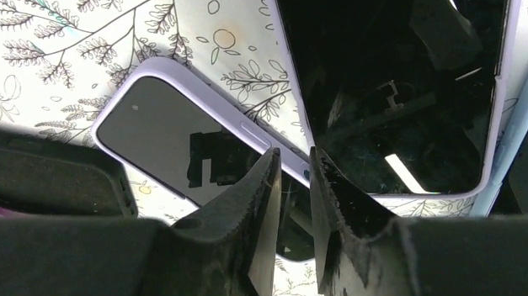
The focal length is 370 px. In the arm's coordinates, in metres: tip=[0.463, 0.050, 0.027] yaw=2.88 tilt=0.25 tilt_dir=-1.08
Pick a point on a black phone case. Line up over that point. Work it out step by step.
Black phone case: at (31, 175)
Spot straight below the gripper: (303, 118)
Gap right in the image ≈ -0.177 m
Gap up in the image ≈ -0.070 m
Image right, in the arm's axes = (cos(yaw), sin(yaw)) = (cos(2.88), sin(2.88)) = (-0.966, 0.259)
Image up, in the arm's axes = (-sin(yaw), cos(yaw)) = (-0.259, -0.966)
Move = gap right × image right + gap up × image up = -0.177 × (-0.966, 0.259) + (-0.070) × (-0.259, -0.966) = (0.189, 0.022) m
Target = tip + move = (0.463, 0.050) + (0.189, 0.022) = (0.652, 0.072) m
Distance to move = √(0.189² + 0.022²) = 0.190 m
Lined up to begin with (within 0.02 m)? 0.190 ≥ 0.02, so no
